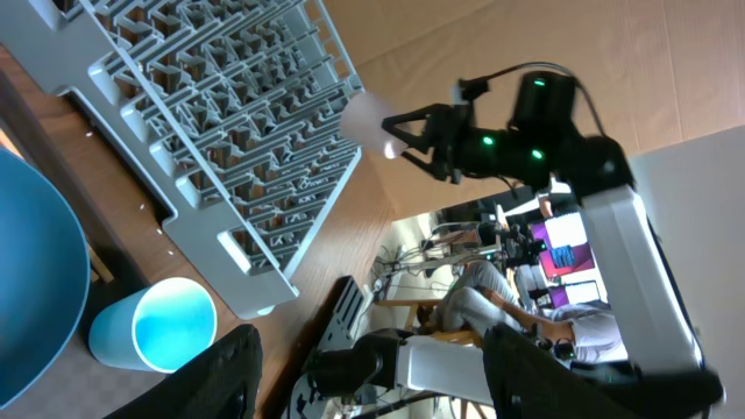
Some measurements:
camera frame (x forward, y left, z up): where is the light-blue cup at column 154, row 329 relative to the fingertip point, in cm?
(26.0, 20.8, -8.0)
